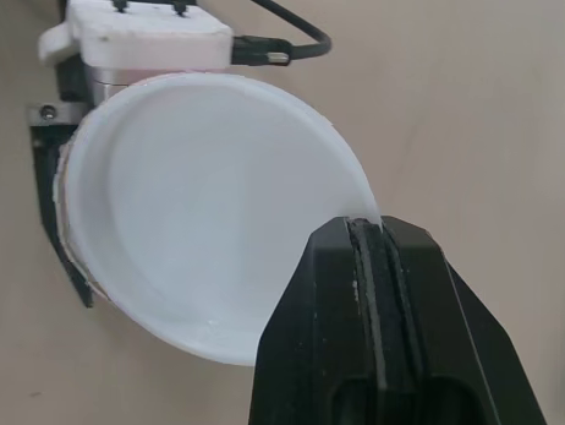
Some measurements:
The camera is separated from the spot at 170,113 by 11 cm.
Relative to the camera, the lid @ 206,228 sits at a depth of 12 cm.
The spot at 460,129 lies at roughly 35 cm from the camera.
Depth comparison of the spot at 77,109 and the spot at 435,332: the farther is the spot at 77,109.
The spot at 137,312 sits 12 cm from the camera.
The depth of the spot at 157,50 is 17 cm.
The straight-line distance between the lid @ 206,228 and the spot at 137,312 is 3 cm.
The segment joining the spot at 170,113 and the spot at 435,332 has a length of 7 cm.
